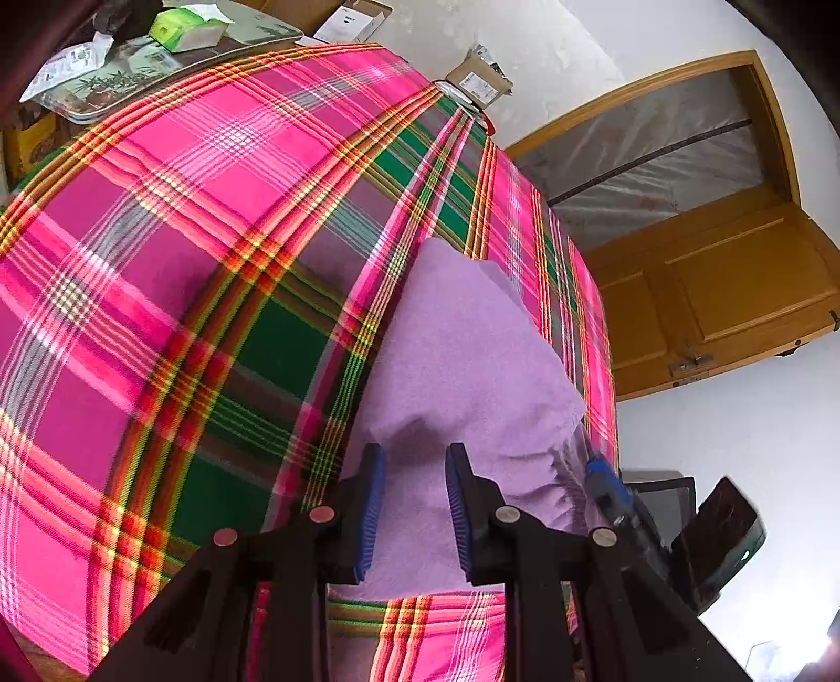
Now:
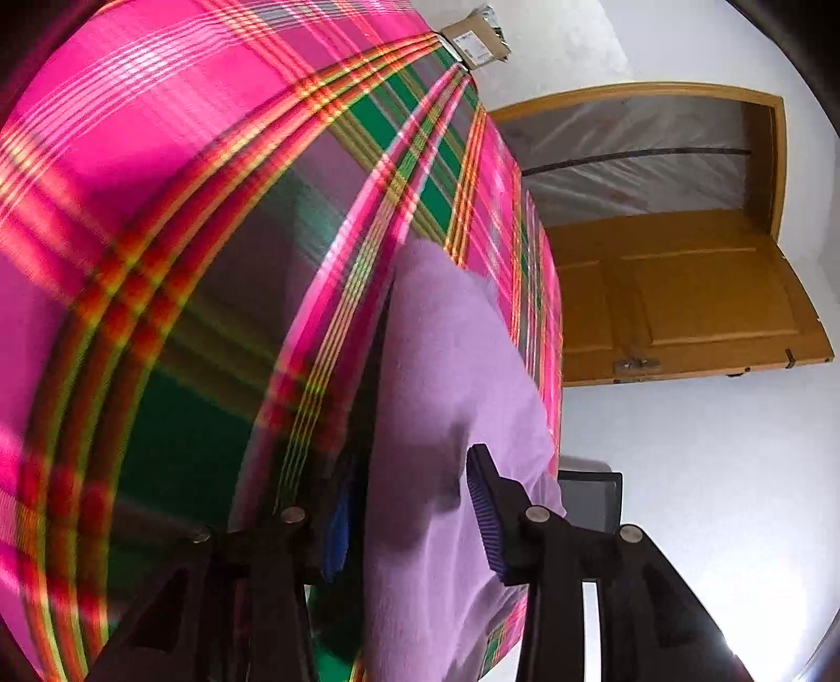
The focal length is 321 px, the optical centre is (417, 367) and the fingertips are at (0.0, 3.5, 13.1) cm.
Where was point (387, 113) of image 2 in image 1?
[404, 160]
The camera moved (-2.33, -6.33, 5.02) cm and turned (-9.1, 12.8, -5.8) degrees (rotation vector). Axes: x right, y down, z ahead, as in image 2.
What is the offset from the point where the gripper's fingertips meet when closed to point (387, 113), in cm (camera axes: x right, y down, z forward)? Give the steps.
Same point in image 1: (404, 160)
Lens distortion: too large to triangulate
Depth by eye ≈ 16.5 cm
Right of the camera ≈ -2.0 cm
Down from the camera ≈ -17.1 cm
Offset = (right, down, depth) - fingertips = (-2.0, -17.1, 16.5) - (0.0, 3.5, 13.1) = (-2.0, -20.6, 3.4) cm
Is that point where the fingertips would close? no
